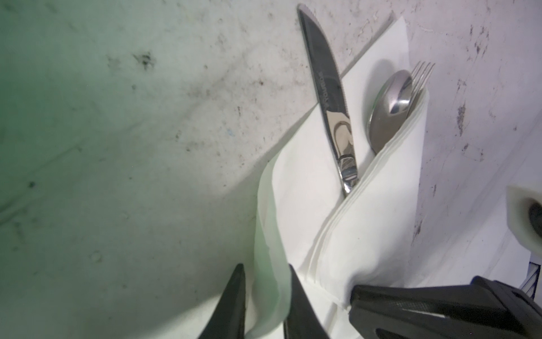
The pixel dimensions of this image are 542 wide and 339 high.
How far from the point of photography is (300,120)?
105 mm

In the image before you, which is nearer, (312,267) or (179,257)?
(179,257)

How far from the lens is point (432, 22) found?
14.4 cm

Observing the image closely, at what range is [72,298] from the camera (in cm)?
7.2

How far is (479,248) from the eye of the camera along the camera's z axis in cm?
24.8

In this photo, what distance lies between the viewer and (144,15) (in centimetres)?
7.0

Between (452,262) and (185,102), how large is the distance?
30.8 cm

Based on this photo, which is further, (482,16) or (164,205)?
(482,16)

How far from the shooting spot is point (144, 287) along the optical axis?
82 millimetres

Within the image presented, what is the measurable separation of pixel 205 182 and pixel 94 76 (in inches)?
2.07

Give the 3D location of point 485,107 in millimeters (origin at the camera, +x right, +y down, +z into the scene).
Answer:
(235, -60, 203)

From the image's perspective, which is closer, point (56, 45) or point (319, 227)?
point (56, 45)

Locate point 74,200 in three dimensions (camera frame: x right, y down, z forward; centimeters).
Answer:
(-6.9, 1.1, 6.8)

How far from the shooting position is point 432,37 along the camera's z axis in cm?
14.7

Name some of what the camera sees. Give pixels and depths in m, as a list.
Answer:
- spoon [387,111]: 0.127 m
- knife [331,100]: 0.111 m
- napkin [366,228]: 0.132 m
- fork tines [422,73]: 0.146 m

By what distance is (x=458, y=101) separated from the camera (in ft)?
0.58

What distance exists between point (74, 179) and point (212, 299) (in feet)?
0.25

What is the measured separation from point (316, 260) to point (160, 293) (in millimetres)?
84
